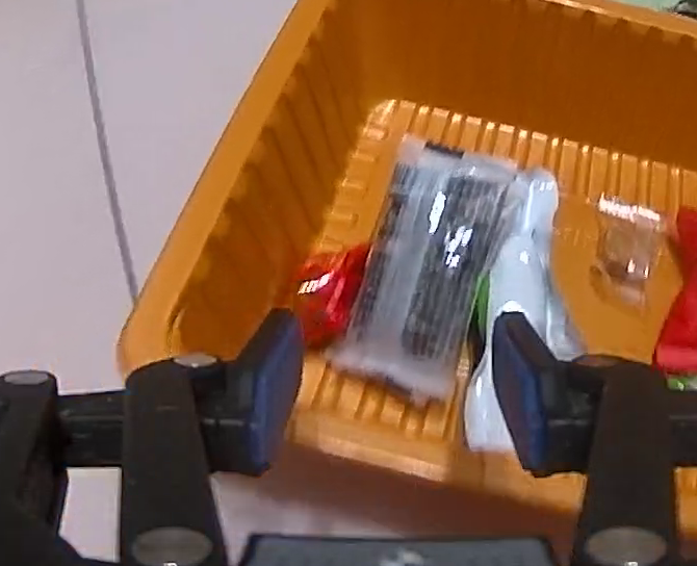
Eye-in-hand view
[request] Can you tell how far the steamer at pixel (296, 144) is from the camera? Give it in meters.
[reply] Not in frame.
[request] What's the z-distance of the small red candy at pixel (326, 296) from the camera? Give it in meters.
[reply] 0.274
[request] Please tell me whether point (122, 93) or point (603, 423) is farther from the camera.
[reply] point (122, 93)
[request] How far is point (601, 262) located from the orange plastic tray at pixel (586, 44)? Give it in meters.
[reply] 0.093
